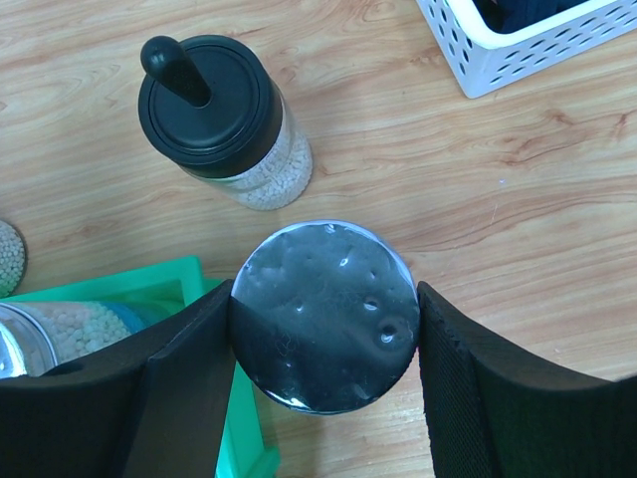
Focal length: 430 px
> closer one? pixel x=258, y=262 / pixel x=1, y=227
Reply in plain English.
Pixel x=258, y=262.
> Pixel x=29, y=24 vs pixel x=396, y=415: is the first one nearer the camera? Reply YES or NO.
NO
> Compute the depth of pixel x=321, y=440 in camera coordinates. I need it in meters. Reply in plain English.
Depth: 0.274 m.
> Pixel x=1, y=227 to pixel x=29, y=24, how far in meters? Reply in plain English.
Around 0.164 m, point to point.
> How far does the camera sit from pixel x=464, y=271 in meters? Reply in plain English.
Maybe 0.272 m.
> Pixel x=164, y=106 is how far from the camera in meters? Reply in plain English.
It's about 0.196 m away.
